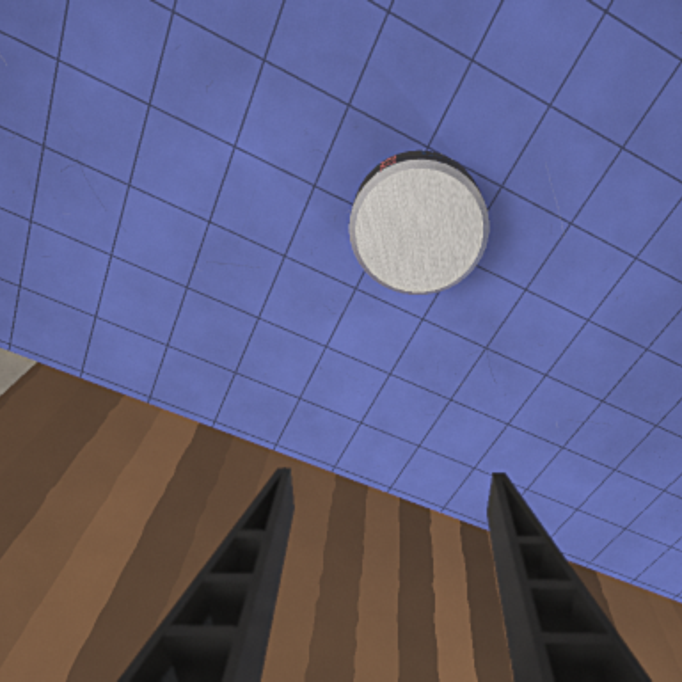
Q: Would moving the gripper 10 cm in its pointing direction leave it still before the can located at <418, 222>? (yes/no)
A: yes
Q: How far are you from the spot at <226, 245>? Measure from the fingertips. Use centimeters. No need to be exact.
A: approximately 28 cm
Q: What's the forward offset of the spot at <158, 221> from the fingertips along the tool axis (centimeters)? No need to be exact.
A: approximately 26 cm
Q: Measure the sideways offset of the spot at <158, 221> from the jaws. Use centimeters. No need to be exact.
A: 16 cm to the left
